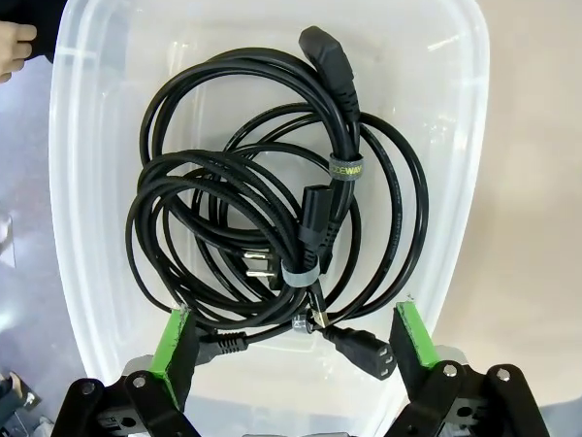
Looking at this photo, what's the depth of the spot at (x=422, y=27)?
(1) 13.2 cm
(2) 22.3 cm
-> (2) 22.3 cm
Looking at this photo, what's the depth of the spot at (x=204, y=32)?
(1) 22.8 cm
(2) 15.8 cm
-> (1) 22.8 cm
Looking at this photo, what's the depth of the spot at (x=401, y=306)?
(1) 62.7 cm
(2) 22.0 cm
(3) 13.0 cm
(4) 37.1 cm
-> (3) 13.0 cm
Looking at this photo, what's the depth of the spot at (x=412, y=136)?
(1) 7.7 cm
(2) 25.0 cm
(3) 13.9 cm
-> (2) 25.0 cm
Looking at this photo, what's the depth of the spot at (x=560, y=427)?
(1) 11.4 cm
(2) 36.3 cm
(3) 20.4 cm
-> (2) 36.3 cm
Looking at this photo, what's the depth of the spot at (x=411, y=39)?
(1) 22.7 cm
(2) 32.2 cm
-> (1) 22.7 cm
